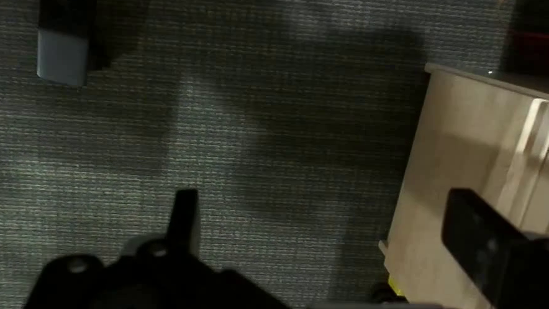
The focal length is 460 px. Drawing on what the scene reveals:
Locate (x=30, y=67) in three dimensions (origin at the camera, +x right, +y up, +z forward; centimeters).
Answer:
(-43.7, 15.6, 78.9)

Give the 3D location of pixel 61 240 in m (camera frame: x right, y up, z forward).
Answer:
(-0.433, -0.176, 0.895)

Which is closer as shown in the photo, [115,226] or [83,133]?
[83,133]

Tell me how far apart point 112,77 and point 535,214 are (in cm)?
68.4

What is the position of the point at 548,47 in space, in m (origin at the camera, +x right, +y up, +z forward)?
(0.520, 0.204, 0.917)

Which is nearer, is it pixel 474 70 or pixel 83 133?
pixel 83 133

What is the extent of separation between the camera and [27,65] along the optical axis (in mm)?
786

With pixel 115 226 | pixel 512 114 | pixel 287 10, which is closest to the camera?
pixel 512 114

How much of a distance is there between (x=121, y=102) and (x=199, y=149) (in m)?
0.170

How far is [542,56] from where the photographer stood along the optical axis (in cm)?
92.1

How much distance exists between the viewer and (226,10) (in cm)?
81.0

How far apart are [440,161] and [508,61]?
30.4 centimetres

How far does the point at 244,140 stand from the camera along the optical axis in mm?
888

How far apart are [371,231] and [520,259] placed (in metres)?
0.891

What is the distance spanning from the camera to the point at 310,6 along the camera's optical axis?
830 millimetres

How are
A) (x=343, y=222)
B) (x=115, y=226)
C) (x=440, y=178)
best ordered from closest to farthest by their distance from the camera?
(x=440, y=178) < (x=115, y=226) < (x=343, y=222)

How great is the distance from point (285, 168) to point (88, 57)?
42.1cm

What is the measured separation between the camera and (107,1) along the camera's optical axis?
2.544 feet

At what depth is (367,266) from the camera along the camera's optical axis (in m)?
1.016

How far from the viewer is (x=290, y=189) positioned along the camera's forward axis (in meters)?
0.935

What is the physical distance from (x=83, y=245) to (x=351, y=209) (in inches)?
22.02

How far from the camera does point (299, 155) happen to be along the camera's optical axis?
0.915 meters

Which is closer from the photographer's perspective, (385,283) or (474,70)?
(474,70)
